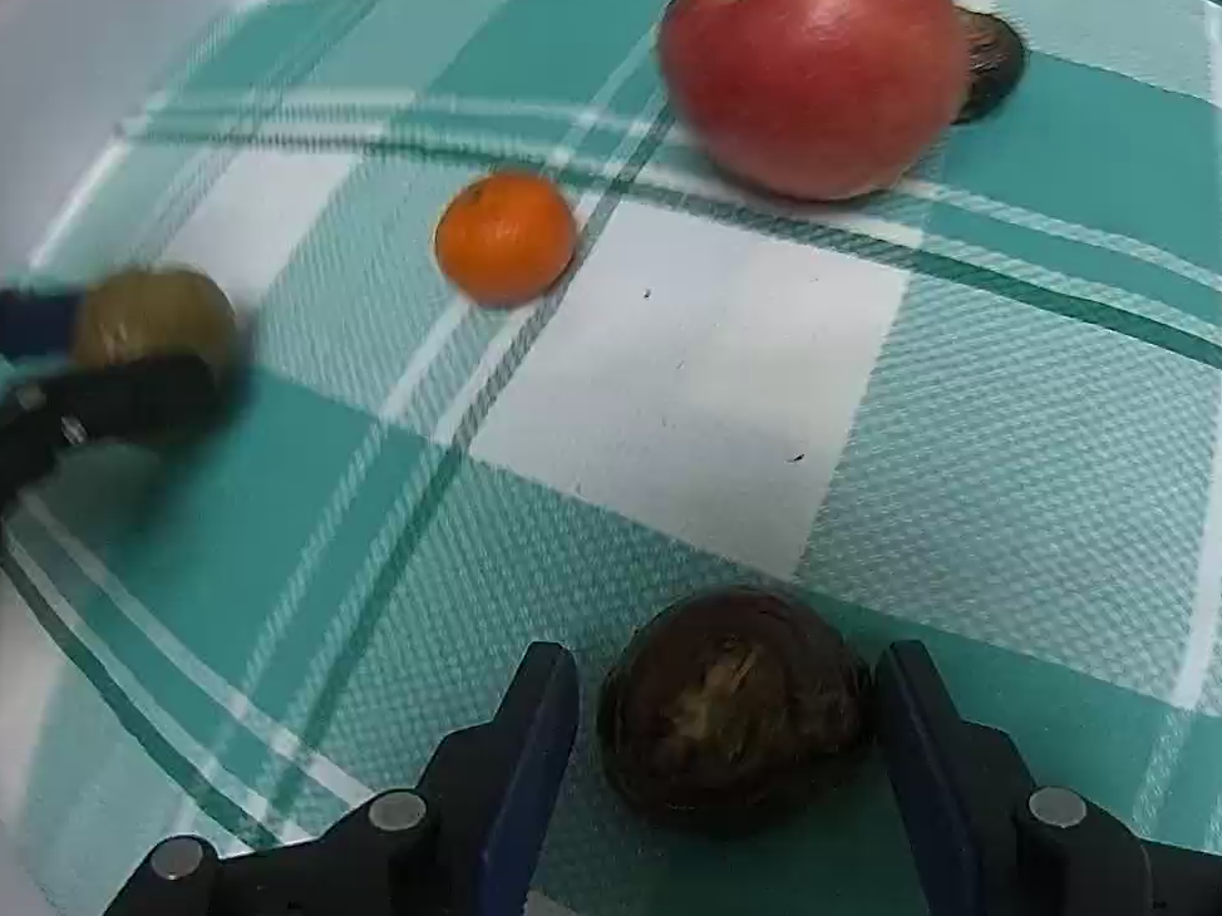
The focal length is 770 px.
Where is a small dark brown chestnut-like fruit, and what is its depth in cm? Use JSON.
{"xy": [733, 708], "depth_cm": 10.4}
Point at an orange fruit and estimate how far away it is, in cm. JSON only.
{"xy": [503, 244], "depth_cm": 15.9}
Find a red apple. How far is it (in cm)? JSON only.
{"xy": [817, 45], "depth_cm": 12.9}
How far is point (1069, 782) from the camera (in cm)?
11.6
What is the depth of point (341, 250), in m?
0.194
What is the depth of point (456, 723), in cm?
13.5
